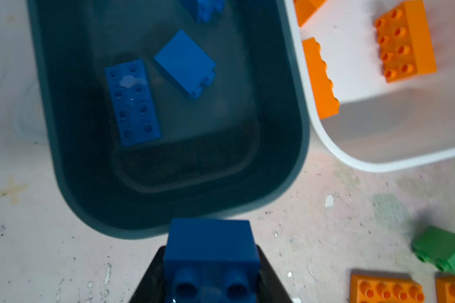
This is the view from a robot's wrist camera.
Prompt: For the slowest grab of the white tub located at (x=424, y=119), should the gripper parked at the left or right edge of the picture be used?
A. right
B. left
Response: B.

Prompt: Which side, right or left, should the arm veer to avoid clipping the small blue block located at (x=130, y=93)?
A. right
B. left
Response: A.

